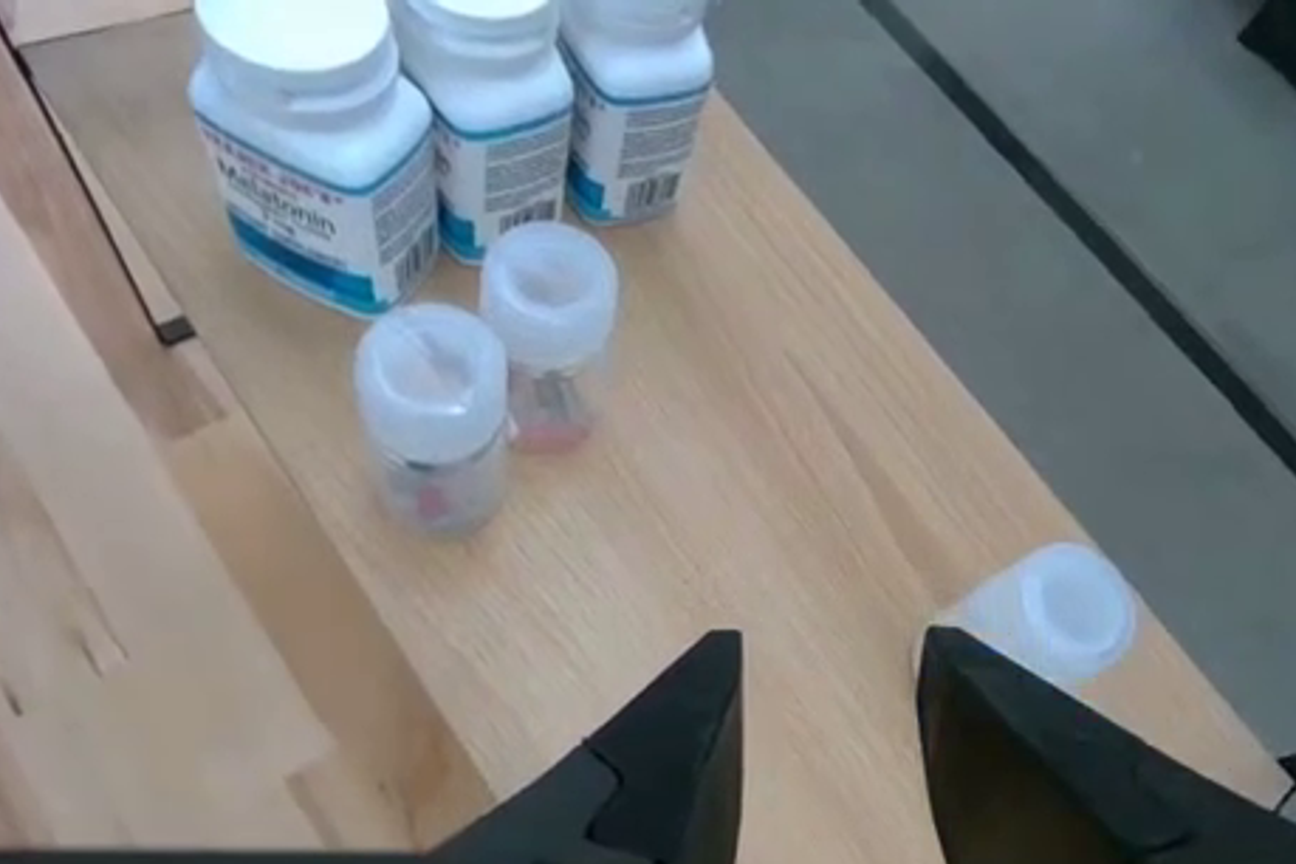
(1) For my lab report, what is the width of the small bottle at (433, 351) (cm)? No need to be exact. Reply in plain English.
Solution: The span of the small bottle at (433, 351) from edge to edge is 3 cm.
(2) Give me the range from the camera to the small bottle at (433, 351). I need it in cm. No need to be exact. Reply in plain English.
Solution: The small bottle at (433, 351) is at a depth of 20 cm.
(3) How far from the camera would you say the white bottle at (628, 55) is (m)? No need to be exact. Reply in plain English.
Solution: The camera sees the white bottle at (628, 55) at a depth of 0.25 m.
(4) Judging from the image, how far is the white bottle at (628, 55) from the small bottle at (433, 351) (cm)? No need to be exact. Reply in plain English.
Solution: The actual distance between the white bottle at (628, 55) and the small bottle at (433, 351) is close to 11 cm.
